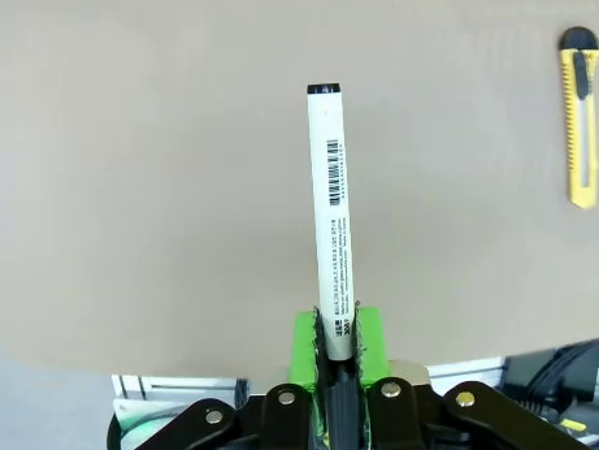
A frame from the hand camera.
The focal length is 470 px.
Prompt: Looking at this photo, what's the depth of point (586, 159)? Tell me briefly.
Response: Roughly 32.6 cm.

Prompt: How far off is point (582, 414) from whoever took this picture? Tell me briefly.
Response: 48.7 cm, roughly.

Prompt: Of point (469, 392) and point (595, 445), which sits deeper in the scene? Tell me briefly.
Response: Point (595, 445) sits farther back.

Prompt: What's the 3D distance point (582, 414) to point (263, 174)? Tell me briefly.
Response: Close to 49.3 cm.

